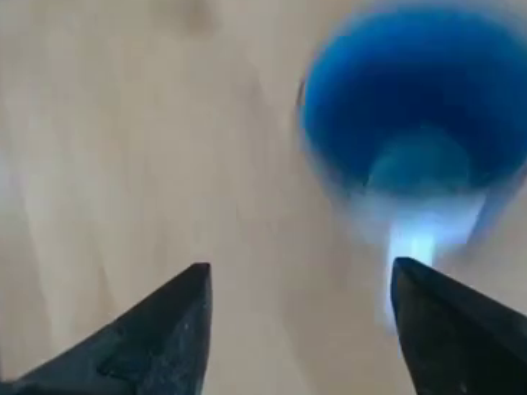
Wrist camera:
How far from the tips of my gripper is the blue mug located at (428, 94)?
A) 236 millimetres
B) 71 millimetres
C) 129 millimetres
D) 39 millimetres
C
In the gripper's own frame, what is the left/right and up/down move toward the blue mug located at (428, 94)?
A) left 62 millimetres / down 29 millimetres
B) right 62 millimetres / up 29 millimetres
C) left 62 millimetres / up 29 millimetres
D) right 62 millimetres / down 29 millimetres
B
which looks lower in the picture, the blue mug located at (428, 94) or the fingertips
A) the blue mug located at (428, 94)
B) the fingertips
B
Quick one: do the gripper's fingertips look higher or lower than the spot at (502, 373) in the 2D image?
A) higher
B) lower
A
